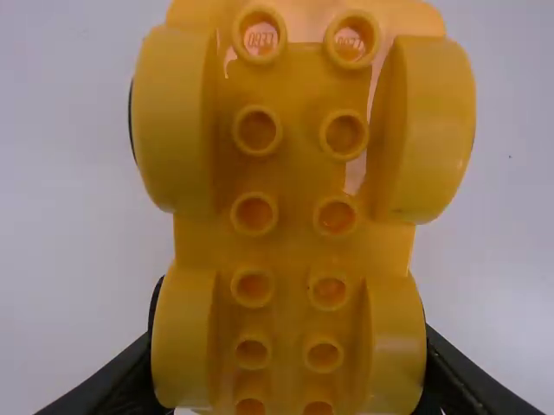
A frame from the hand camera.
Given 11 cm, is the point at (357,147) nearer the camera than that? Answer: yes
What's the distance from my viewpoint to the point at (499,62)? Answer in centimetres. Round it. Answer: 15 cm
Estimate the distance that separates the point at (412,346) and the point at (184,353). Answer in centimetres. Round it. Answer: 5 cm
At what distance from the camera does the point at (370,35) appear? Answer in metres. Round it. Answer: 0.06 m
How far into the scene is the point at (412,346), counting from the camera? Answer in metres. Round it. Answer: 0.07 m
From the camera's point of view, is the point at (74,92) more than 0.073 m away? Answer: yes
